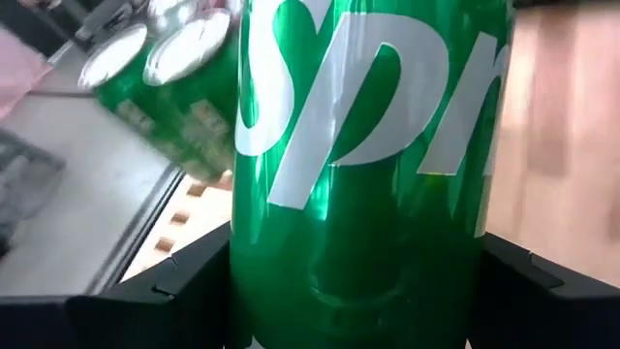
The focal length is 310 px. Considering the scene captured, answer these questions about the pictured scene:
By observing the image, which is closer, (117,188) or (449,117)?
(449,117)

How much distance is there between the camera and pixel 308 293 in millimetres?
64

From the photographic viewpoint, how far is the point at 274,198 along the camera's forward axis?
0.210 ft

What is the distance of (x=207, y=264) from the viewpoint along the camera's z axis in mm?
73

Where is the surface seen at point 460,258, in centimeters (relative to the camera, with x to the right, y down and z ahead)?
(3.2, 1.8, 6.8)

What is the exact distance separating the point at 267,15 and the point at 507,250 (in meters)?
0.08

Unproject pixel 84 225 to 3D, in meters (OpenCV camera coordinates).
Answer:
(-1.478, 0.314, 2.019)

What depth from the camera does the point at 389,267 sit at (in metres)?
0.06

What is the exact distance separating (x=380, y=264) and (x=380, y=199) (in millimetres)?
13

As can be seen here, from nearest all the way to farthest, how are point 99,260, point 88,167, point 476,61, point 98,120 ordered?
point 476,61 < point 99,260 < point 88,167 < point 98,120

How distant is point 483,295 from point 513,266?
1.3 centimetres

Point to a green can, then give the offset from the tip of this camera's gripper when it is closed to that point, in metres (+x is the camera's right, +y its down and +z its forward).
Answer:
(368, 166), offset (0.001, -0.021, -0.051)

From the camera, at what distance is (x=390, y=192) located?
0.06m

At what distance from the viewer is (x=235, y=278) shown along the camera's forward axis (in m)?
0.07

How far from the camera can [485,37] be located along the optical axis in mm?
60

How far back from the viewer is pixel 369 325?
6.4 cm

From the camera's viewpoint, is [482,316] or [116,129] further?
[116,129]
